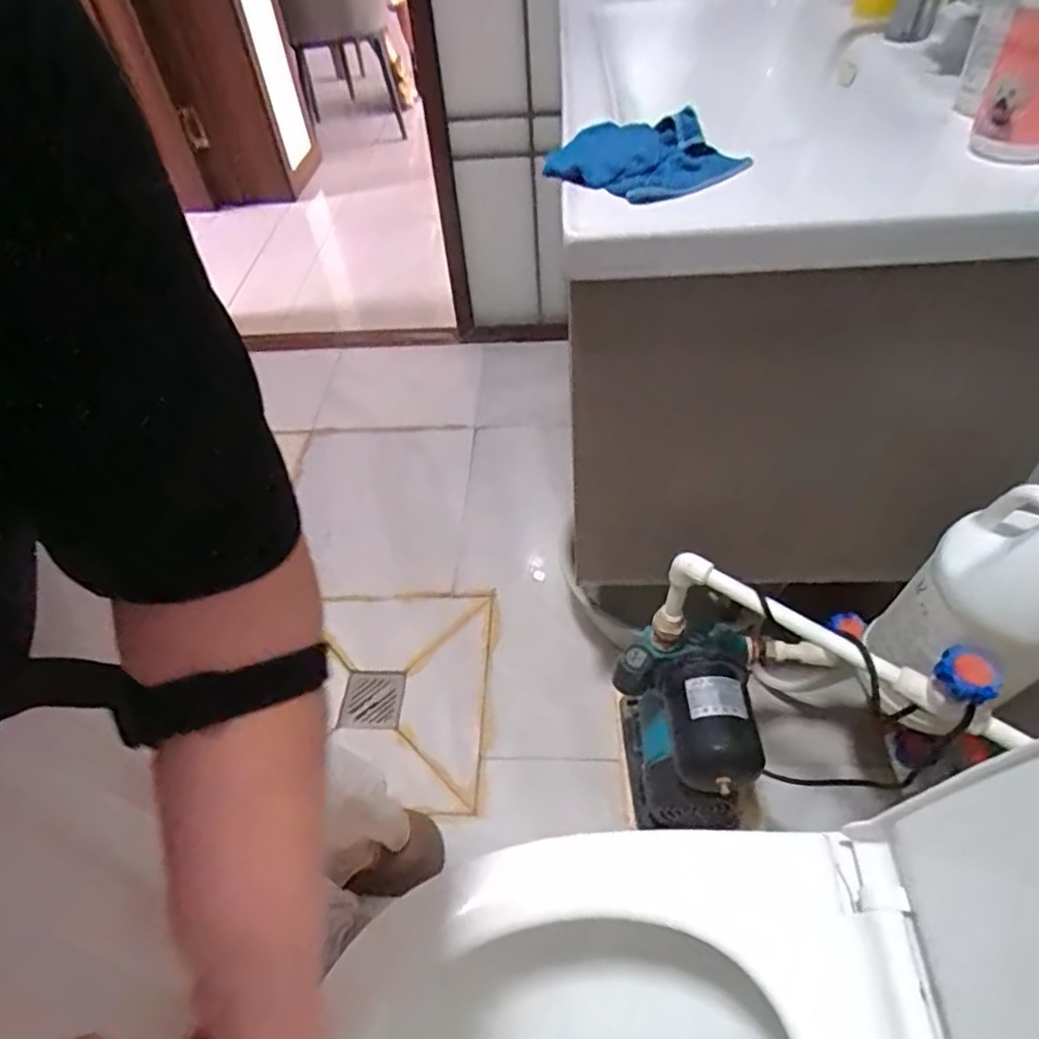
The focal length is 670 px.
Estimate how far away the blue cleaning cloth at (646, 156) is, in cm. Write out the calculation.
Edge pixels: (543, 173), (750, 160)
True size ≈ 18.8 cm
Size in the image = √((750 - 543)² + (173 - 160)²) = 207 px
Depth = focal length · true size / size in the image = 670 · 18.8 / 207 = 60.9 cm
